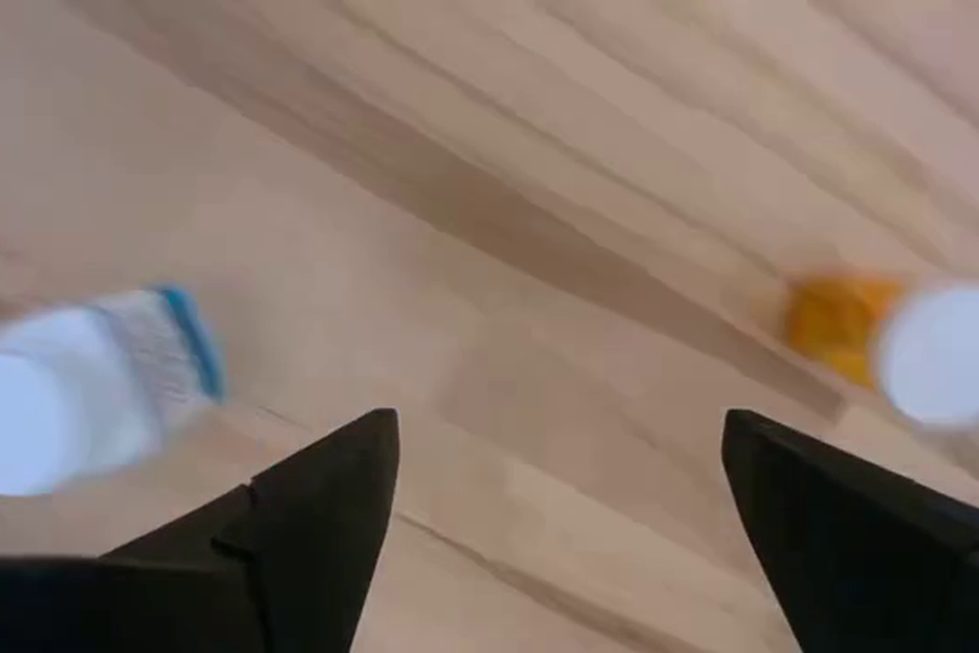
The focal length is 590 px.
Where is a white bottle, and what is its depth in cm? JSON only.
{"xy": [67, 390], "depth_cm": 14.9}
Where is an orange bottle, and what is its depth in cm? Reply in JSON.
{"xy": [907, 341], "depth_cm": 17.9}
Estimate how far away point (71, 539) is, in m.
0.246
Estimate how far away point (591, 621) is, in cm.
26.7
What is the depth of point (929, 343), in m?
0.179
